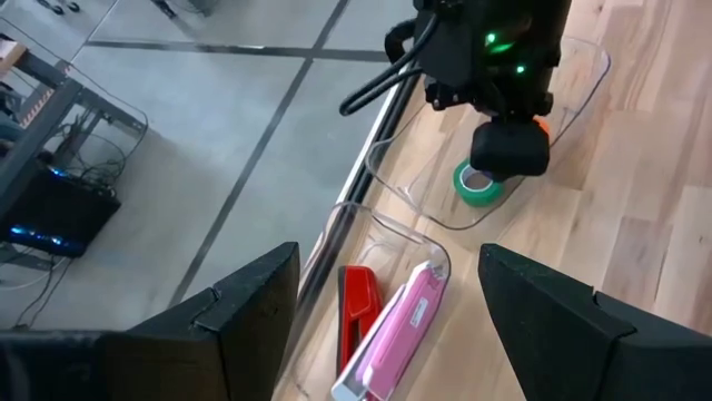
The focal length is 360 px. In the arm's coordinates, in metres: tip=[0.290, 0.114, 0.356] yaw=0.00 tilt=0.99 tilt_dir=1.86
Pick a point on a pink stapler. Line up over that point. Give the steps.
Pink stapler: at (392, 332)
Spot straight below the gripper: (501, 389)
Error right in the picture ≈ -0.086 m
Error up in the picture ≈ 0.046 m
Picture right, in the arm's axes = (cos(yaw), sin(yaw)) = (cos(0.00), sin(0.00)) = (1.000, 0.000)
Picture up, in the arm's axes = (-sin(yaw), cos(yaw)) = (0.000, 1.000)
Move = error right · picture right + error up · picture up = -0.086 · (1.000, 0.000) + 0.046 · (0.000, 1.000) = (-0.086, 0.046) m
New position = tip + move = (0.290, 0.114) + (-0.086, 0.046) = (0.204, 0.160) m
Length of the move = √((-0.086)² + 0.046²) = 0.098 m
Lined up to begin with (within 0.02 m)? 0.098 ≥ 0.02, so no
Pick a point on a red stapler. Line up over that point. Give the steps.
Red stapler: at (355, 315)
Spot straight below the gripper: (501, 389)
Error right in the picture ≈ -0.146 m
Error up in the picture ≈ 0.081 m
Picture right, in the arm's axes = (cos(yaw), sin(yaw)) = (cos(0.00), sin(0.00)) = (1.000, 0.000)
Picture up, in the arm's axes = (-sin(yaw), cos(yaw)) = (0.000, 1.000)
Move = error right · picture right + error up · picture up = -0.146 · (1.000, 0.000) + 0.081 · (0.000, 1.000) = (-0.146, 0.081) m
New position = tip + move = (0.290, 0.114) + (-0.146, 0.081) = (0.144, 0.195) m
Length of the move = √((-0.146)² + 0.081²) = 0.167 m
Lined up to begin with (within 0.02 m)? 0.167 ≥ 0.02, so no
